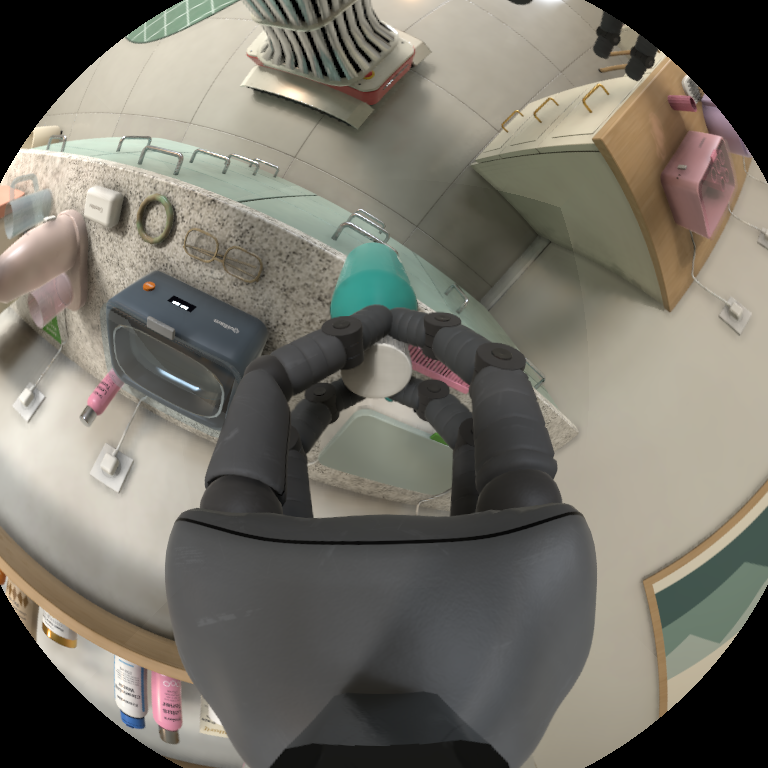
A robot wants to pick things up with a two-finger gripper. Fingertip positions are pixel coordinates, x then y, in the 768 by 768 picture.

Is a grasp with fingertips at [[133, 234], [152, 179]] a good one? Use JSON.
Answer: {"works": false, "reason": "slips"}

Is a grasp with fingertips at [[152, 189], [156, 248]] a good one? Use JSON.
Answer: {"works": true}

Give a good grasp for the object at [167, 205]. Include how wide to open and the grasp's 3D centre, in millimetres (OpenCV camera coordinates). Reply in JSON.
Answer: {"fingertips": [[154, 187], [160, 248]], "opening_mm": 90, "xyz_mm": [-300, -219, 200]}

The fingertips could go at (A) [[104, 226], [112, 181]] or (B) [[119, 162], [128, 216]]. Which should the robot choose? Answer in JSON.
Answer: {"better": "A", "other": "slips"}

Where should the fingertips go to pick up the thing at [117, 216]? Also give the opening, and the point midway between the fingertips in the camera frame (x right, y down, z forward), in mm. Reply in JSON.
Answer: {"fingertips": [[100, 181], [113, 229]], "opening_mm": 90, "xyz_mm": [-404, -260, 152]}

